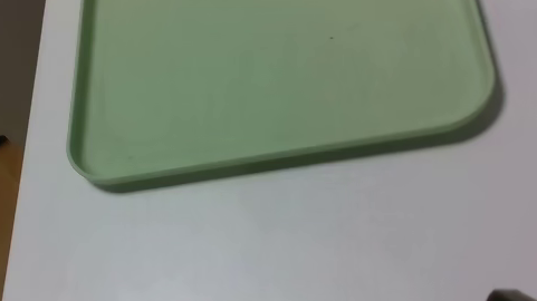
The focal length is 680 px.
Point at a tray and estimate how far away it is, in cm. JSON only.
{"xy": [271, 26], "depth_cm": 43.4}
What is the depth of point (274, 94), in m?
0.408
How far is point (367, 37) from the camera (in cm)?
40.7
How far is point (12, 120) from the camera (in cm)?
123.3
